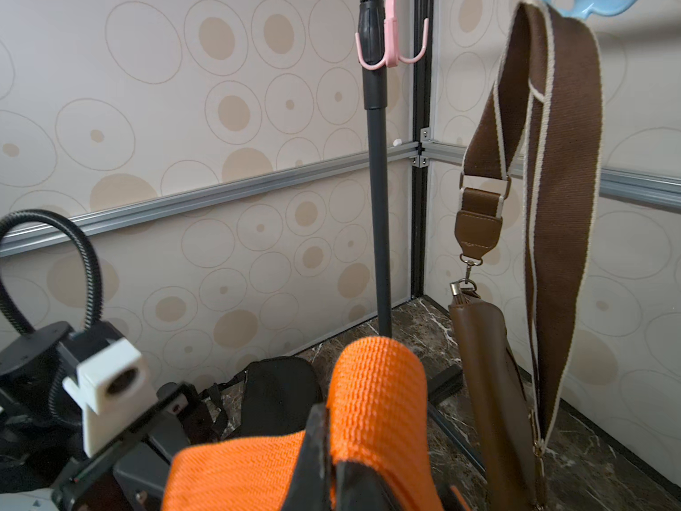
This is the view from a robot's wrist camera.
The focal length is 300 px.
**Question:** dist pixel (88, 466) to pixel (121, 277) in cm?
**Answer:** Approx. 44.7 cm

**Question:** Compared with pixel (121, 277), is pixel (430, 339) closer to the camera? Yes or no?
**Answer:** No

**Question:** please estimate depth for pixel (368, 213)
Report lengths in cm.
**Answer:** Approx. 79.5 cm

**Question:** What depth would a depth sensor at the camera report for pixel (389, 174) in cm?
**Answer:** Approx. 77.9 cm

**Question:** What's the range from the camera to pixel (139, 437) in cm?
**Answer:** Approx. 21.7 cm

